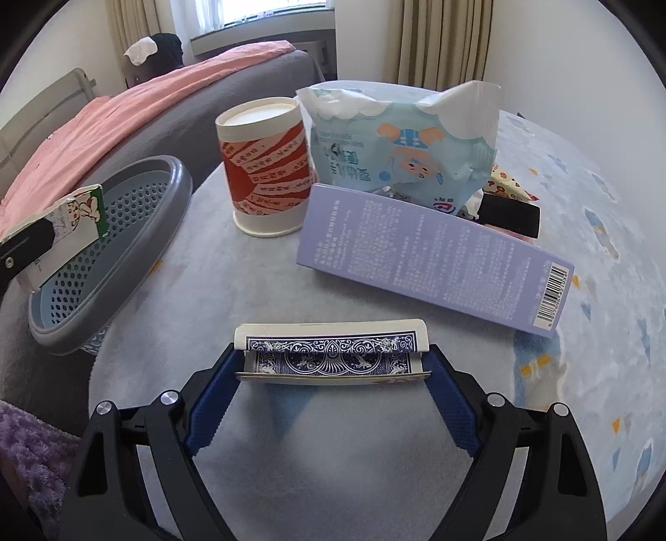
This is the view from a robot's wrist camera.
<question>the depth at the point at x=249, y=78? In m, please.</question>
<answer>Its depth is about 0.52m.</answer>
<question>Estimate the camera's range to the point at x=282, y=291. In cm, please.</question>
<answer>Looks like 15cm.</answer>
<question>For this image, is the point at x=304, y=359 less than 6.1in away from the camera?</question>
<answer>Yes.</answer>
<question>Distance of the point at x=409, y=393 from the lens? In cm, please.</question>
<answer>11cm.</answer>
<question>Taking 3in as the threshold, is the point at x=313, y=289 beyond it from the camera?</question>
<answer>Yes.</answer>
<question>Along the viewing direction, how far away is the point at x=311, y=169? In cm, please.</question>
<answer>Roughly 16cm.</answer>
